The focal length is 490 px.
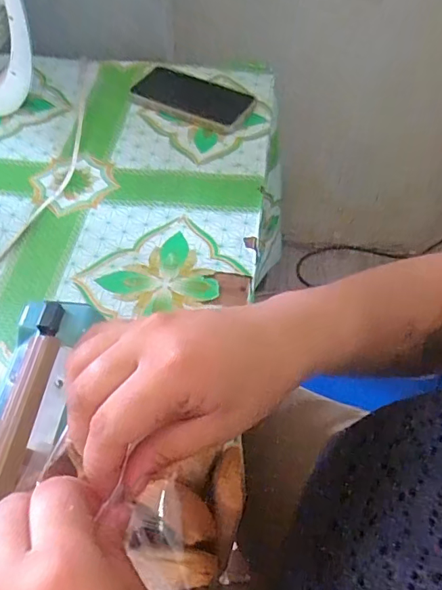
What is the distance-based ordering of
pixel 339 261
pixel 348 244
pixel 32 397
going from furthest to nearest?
pixel 348 244, pixel 339 261, pixel 32 397

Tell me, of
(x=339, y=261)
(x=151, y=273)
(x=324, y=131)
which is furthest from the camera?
(x=339, y=261)

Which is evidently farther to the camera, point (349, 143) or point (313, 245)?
point (313, 245)

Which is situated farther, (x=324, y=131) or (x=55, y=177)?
(x=324, y=131)

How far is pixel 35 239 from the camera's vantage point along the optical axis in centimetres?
56.6

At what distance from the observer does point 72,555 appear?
0.154 m

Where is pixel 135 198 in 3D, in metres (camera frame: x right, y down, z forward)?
(-0.102, -0.113, 0.595)

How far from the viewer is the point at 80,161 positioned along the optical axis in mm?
628

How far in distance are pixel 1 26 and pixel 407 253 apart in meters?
1.217

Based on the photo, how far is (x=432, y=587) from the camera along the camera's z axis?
0.500 feet

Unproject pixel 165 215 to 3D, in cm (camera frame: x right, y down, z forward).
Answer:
(-6.4, -9.0, 57.4)

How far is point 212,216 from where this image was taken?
1.878 feet

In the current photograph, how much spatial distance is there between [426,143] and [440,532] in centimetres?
119.0

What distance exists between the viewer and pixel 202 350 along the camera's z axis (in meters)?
0.202

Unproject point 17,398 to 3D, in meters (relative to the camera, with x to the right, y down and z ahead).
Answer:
(-0.152, 0.078, 0.360)

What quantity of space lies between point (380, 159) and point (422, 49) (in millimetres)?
325

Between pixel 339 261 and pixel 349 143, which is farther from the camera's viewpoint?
pixel 339 261

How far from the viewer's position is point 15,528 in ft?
0.546

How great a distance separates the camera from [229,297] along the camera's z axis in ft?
1.640

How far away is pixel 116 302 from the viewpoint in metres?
0.501

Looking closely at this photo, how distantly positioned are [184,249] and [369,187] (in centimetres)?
91.8

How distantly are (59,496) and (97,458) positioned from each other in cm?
2.5

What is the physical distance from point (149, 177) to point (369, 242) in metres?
0.997
